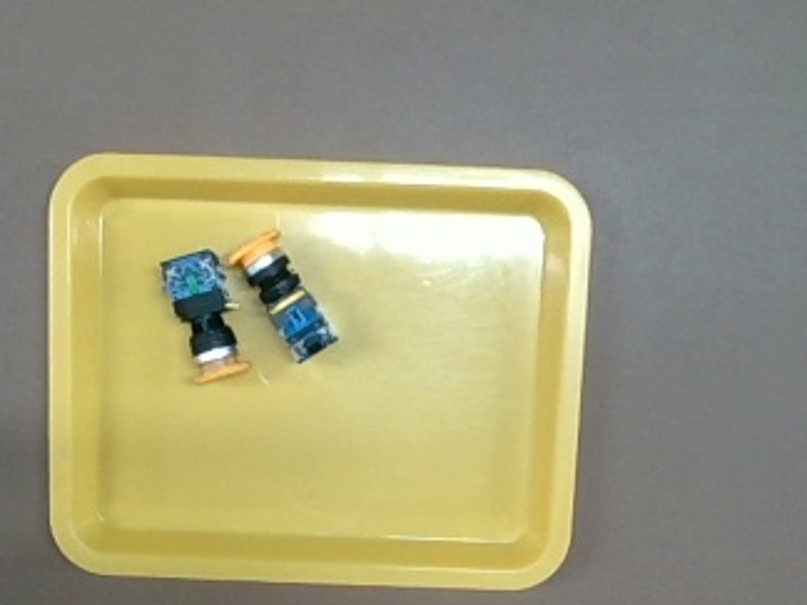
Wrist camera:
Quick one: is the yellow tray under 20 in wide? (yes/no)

yes

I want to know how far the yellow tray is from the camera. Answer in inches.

25

